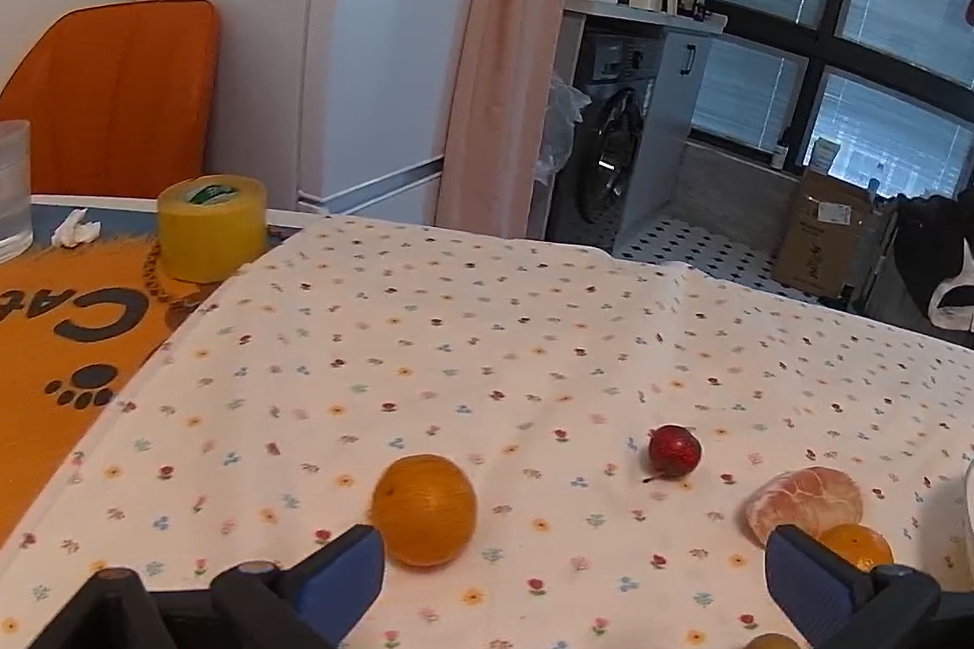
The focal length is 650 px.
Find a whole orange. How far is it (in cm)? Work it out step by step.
Location: (422, 498)
Endpoints: (423, 455), (423, 566)
Size in the image = 566 - 455 = 111 px
Physical size ~ 4.1 cm
Distance from the camera = focal length * physical size / size in the image = 650 * 4.1 / 111 = 24.0 cm
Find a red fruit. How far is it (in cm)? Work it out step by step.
Location: (673, 451)
Endpoints: (648, 451), (701, 451)
Size in the image = 701 - 648 = 53 px
Physical size ~ 2.5 cm
Distance from the camera = focal length * physical size / size in the image = 650 * 2.5 / 53 = 30.7 cm
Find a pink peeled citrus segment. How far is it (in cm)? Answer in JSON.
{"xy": [813, 498], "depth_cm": 29.0}
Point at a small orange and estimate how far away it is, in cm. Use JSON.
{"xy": [862, 545], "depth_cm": 24.8}
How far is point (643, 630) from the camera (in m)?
0.233
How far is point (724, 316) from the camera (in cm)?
46.0
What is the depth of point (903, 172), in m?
2.451
